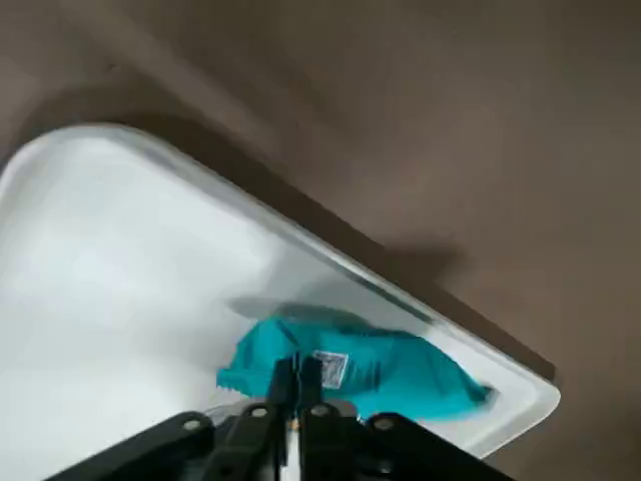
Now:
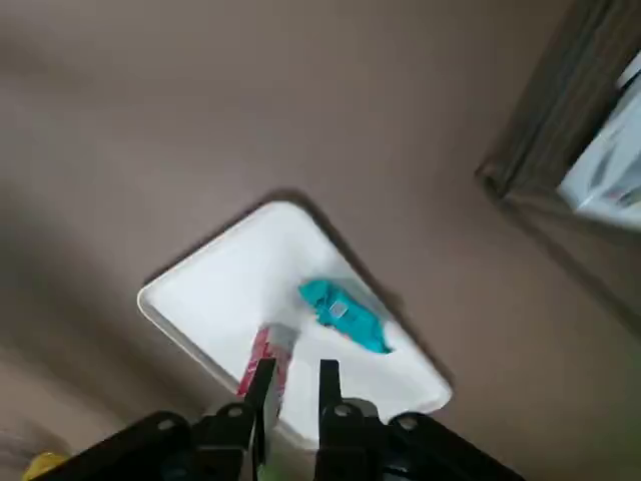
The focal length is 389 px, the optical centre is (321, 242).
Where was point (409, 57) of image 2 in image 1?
out of view
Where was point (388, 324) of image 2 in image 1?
[435, 328]
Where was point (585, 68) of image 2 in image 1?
out of view
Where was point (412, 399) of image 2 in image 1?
[492, 418]
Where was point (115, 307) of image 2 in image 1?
out of view
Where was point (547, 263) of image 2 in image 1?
out of view
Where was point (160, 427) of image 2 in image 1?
on the gripper
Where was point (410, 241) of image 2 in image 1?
[457, 135]
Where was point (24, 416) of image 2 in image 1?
out of view
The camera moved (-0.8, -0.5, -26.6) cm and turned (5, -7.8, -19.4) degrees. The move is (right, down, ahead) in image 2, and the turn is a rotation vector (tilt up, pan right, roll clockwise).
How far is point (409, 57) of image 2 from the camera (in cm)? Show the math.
In image 1: out of view, so can't triangulate
Depth by eye ≈ 32.8 cm
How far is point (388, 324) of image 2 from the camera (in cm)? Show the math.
In image 1: (435, 328)
Lens distortion: small
Corrected for the turn = (435, 328) rotated by (-5, 7.8, 19.4) degrees = (454, 414)
Parallax in y = 414 - 324 = 90 px
Pixels from centre = 414 - 242 = 172 px
Depth = (focal length · move down - pixels from centre · move ahead) / parallax = (389 · (-0.5) - 172 · (-26.6)) / 90 = (-194.5 - (-4575.2)) / 90 = 4380.7 / 90 = 48.7 cm
